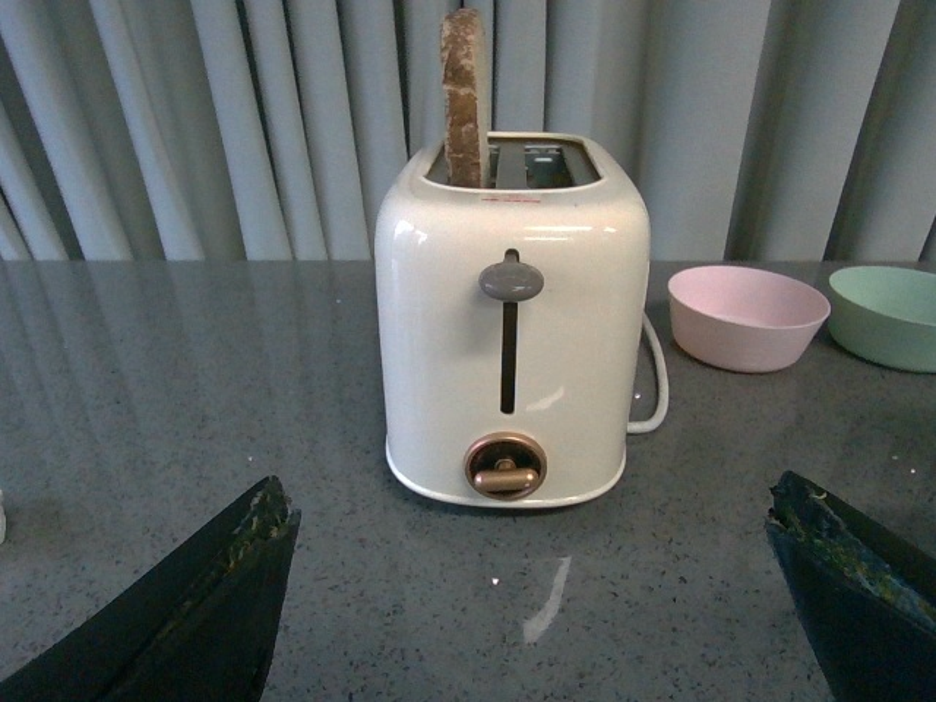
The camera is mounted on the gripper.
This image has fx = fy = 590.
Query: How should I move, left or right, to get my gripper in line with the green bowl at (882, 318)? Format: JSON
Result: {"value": "right"}
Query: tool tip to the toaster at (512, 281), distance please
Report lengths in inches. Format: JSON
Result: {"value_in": 4.9}
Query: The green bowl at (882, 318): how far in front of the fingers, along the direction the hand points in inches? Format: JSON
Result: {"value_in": 11.7}
